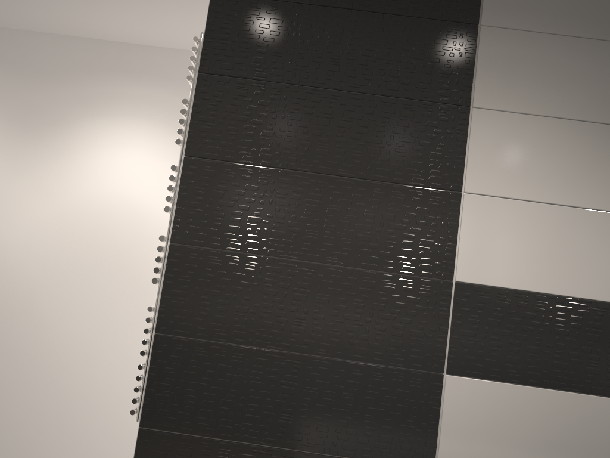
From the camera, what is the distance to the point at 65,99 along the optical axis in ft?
9.71

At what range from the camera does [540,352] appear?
1.60 meters

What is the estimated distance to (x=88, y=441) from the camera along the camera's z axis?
8.95 ft

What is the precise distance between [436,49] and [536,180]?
529mm

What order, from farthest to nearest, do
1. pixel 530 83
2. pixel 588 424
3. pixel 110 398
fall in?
pixel 110 398 > pixel 530 83 > pixel 588 424

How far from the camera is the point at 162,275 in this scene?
5.59ft

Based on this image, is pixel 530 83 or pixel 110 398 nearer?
pixel 530 83

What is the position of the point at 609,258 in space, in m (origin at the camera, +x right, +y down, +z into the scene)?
(0.94, 0.14, 1.63)

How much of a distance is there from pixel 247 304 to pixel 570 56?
4.29 ft

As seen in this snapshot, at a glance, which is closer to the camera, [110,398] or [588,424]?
[588,424]

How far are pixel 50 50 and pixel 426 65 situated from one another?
7.48 feet

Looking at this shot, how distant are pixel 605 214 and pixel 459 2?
825 mm

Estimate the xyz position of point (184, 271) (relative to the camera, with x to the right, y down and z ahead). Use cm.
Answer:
(-37, 18, 164)

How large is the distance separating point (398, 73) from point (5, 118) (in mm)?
2333

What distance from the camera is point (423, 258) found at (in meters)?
1.64

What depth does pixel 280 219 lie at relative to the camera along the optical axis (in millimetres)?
1659

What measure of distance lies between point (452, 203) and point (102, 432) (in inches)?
86.3

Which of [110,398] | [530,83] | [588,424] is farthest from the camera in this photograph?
[110,398]

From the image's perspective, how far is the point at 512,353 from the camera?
1.60m

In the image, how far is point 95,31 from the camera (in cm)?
291

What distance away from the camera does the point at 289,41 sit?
1731 mm

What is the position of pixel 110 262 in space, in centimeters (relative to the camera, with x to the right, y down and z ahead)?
(-105, 27, 284)

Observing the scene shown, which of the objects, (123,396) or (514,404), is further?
(123,396)
